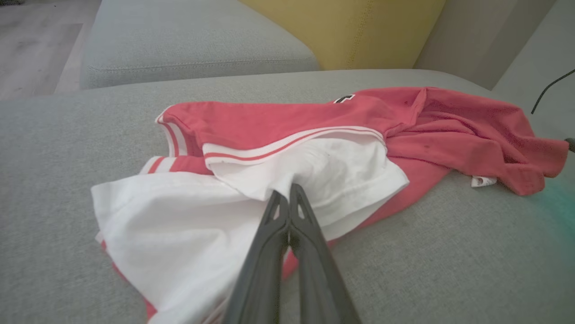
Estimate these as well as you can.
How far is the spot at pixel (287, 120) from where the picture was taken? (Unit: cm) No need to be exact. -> 20 cm
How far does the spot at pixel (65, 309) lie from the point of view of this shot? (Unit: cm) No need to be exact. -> 11 cm
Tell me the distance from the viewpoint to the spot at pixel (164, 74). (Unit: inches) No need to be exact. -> 17 in
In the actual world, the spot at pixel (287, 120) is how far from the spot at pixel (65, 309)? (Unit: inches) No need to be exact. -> 7 in
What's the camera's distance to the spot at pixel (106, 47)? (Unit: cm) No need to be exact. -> 43 cm
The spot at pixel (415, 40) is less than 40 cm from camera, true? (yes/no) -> no
